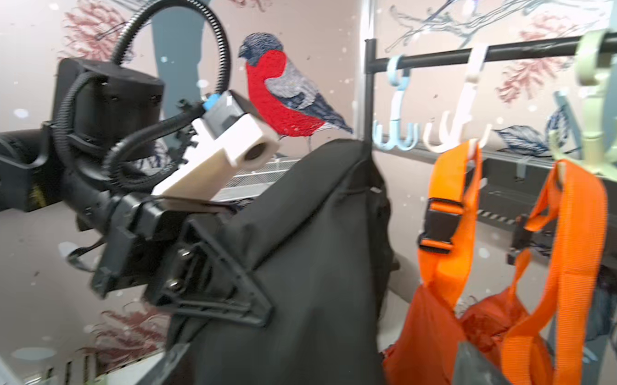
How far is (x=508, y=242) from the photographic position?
65.9 centimetres

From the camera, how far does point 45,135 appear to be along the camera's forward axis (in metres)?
0.25

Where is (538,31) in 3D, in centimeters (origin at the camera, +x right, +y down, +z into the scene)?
(43.6, -28.5, 55.7)

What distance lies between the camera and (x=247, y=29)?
720 millimetres

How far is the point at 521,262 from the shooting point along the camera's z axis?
1.122 ft

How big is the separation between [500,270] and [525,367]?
1.382 feet

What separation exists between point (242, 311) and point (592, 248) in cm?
30.4

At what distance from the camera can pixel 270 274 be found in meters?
0.21

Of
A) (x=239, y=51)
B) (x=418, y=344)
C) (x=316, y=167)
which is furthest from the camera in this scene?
(x=239, y=51)

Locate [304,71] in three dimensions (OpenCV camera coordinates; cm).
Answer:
(-1.0, -30.4, 82.0)

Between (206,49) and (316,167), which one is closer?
(316,167)

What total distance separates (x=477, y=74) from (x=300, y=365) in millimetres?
317

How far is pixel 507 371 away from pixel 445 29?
66.7 centimetres

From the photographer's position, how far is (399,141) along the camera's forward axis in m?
0.46

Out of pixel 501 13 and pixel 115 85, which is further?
pixel 501 13

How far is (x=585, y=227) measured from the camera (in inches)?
10.49

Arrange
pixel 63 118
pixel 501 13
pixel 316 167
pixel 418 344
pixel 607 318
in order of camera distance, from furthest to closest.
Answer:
pixel 501 13
pixel 607 318
pixel 418 344
pixel 63 118
pixel 316 167

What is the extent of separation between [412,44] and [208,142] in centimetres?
73.2

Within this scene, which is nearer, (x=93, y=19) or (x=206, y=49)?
(x=93, y=19)

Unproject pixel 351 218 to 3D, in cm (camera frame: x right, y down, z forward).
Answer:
(2.6, 1.5, 18.7)

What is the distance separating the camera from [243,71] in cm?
73.8

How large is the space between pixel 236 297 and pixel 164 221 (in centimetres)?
6.6

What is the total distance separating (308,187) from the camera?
19.3cm
